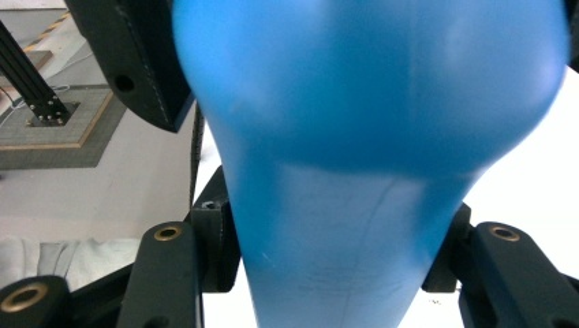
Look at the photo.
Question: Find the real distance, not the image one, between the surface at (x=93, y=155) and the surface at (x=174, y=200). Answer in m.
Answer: 0.452 m.

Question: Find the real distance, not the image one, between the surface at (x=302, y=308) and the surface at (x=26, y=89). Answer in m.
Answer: 1.579 m.

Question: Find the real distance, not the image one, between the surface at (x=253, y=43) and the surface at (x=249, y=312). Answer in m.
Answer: 0.235 m.

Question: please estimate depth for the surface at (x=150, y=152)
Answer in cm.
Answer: 121.6 cm.

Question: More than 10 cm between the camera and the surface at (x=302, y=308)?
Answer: No.

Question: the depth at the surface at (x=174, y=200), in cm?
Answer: 106.0 cm.

